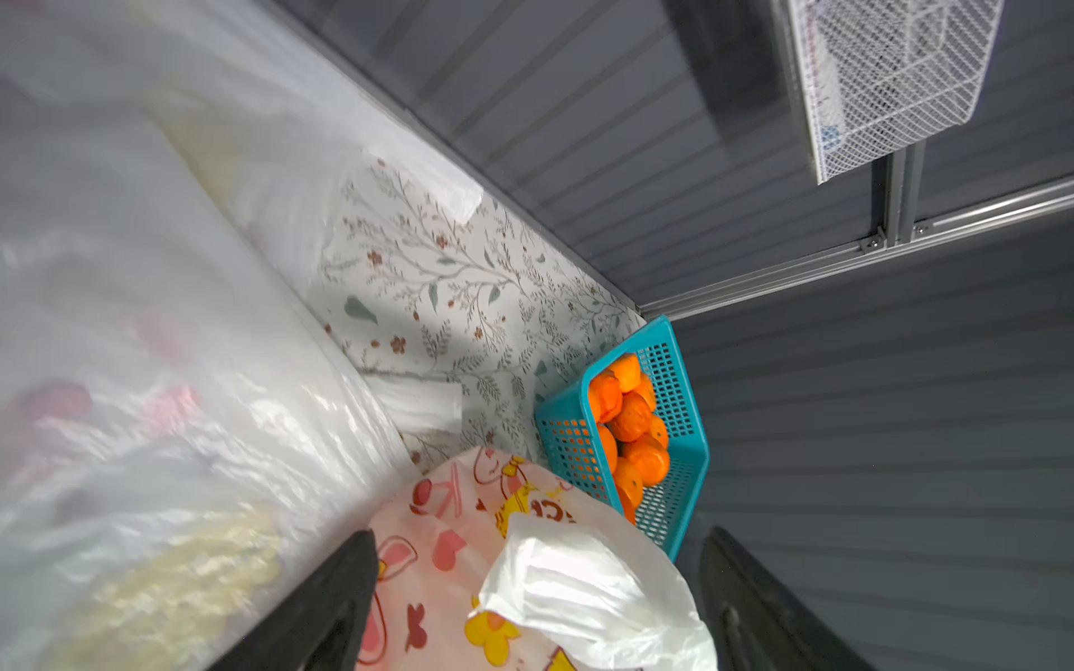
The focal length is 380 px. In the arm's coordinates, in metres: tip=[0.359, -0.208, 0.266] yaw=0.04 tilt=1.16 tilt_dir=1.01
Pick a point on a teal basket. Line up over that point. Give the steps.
Teal basket: at (564, 415)
Going straight down, the gripper lands at: (226, 521)
Gap right in the image ≈ 0.282 m
Gap up in the image ≈ 0.096 m
Image right, in the arm's axes = (cos(yaw), sin(yaw)) = (cos(0.04), sin(0.04)) = (0.999, 0.040)
Image up, in the arm's axes = (-sin(yaw), cos(yaw)) = (-0.040, 0.999)
Move = gap right × image right + gap up × image up = 0.282 × (0.999, 0.040) + 0.096 × (-0.040, 0.999) = (0.278, 0.107) m
Target = tip + move = (0.359, -0.208) + (0.278, 0.107) = (0.637, -0.101) m
Distance to move = √(0.278² + 0.107²) = 0.298 m
Lined up already (within 0.02 m)? 0.298 ≥ 0.02, so no
